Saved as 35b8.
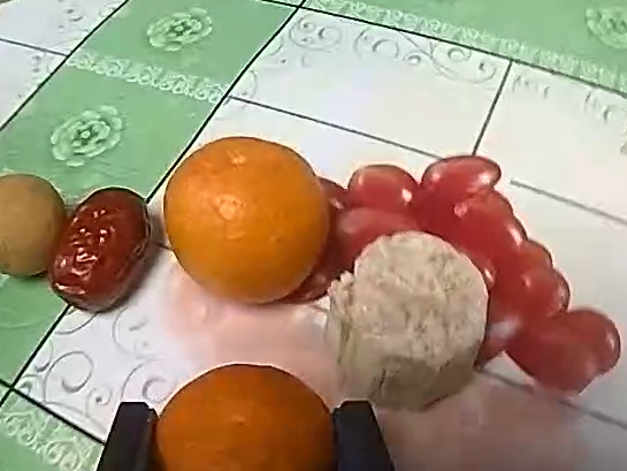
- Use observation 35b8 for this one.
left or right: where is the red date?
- Left.
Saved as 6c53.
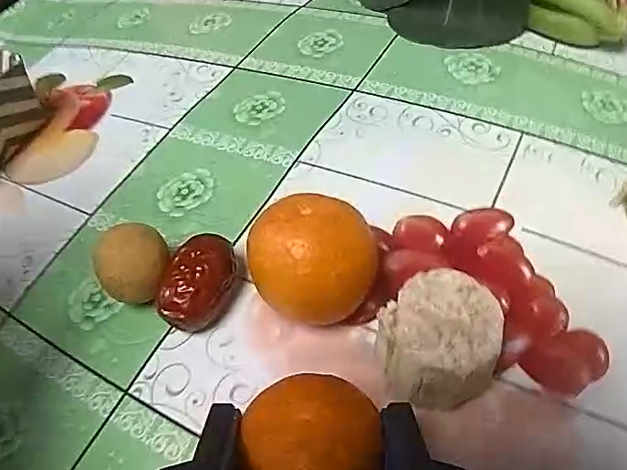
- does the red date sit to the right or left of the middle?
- Left.
